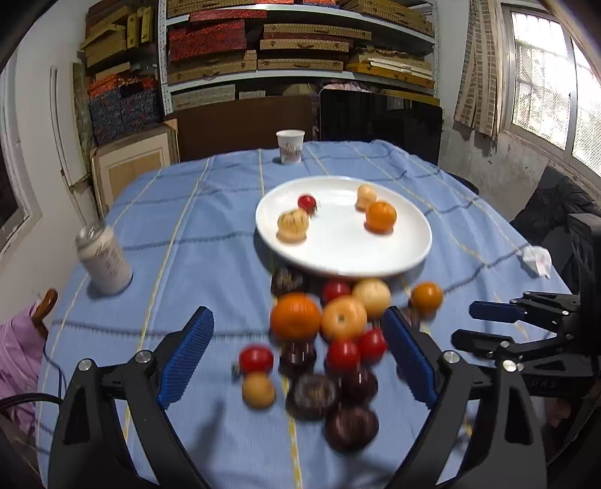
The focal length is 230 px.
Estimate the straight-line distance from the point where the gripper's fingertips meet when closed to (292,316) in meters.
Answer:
0.07

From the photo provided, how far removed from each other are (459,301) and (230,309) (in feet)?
0.91

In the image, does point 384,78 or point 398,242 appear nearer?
point 398,242

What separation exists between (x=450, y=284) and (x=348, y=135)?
4.240ft

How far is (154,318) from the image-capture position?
22.2cm

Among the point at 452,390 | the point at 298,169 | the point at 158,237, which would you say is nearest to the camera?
the point at 452,390

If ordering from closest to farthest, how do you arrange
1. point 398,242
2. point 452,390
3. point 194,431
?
point 452,390 < point 194,431 < point 398,242

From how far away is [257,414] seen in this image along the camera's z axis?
0.500 ft

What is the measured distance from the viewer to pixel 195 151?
1189 mm

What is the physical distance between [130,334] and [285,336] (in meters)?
0.18

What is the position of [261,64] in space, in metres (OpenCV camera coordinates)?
(-0.203, -1.060, 1.013)

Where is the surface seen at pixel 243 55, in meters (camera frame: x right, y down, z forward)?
(-0.301, -1.092, 0.944)

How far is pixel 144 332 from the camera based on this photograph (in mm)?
206

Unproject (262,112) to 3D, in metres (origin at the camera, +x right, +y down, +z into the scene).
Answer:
(-0.200, -0.796, 1.182)

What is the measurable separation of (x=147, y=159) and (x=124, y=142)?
0.21m

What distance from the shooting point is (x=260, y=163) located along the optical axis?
0.59 metres

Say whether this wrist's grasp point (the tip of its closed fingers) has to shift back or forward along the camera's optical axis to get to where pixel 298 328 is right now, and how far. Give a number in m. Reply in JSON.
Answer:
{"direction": "forward", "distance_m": 0.060}

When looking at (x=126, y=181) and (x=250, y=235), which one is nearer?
(x=250, y=235)

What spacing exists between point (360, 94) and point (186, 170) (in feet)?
3.79

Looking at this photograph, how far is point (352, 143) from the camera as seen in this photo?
0.74m

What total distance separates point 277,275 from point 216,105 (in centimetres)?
128.7

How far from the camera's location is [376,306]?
0.699 feet

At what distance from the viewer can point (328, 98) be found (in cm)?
114.4

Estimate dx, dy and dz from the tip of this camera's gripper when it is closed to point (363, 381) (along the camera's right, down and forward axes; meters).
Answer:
(0.052, 0.069, 0.021)

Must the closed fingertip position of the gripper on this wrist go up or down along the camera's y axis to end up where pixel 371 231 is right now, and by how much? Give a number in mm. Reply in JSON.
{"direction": "up", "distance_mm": 59}

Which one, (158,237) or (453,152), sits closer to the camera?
(158,237)

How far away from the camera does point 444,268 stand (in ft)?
0.91
